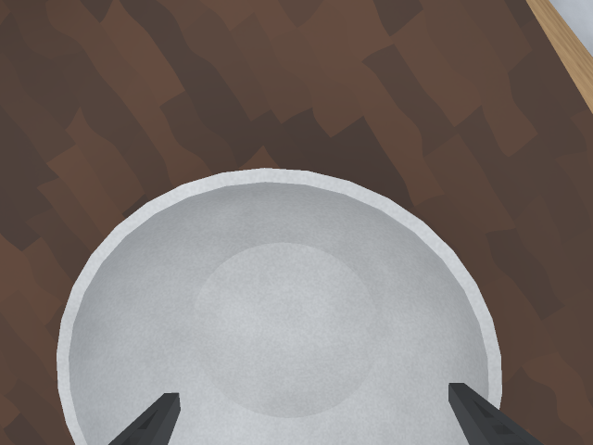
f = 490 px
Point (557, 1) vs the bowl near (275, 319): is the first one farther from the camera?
Yes
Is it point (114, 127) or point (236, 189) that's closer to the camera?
Point (236, 189)
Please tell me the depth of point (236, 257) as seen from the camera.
Around 0.144 m
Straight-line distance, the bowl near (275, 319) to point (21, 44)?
Around 0.106 m
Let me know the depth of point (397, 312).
Around 0.141 m
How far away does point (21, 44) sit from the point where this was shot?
Around 0.138 m
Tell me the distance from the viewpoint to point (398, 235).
Around 0.121 m
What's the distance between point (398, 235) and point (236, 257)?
Around 0.049 m
